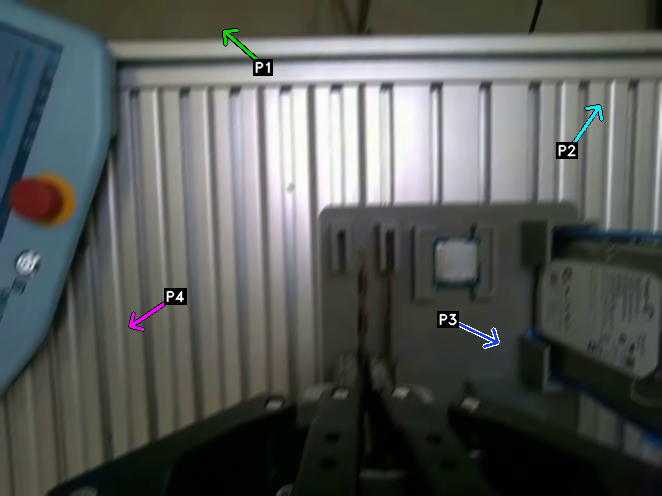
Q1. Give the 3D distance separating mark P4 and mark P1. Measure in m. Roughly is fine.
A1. 0.27

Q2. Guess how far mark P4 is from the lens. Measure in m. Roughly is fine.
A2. 0.33

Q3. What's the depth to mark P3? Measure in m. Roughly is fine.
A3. 0.33

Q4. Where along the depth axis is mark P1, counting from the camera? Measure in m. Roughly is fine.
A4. 0.36

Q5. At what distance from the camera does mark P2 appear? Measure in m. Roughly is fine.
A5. 0.32

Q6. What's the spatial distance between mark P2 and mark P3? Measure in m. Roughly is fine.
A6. 0.20

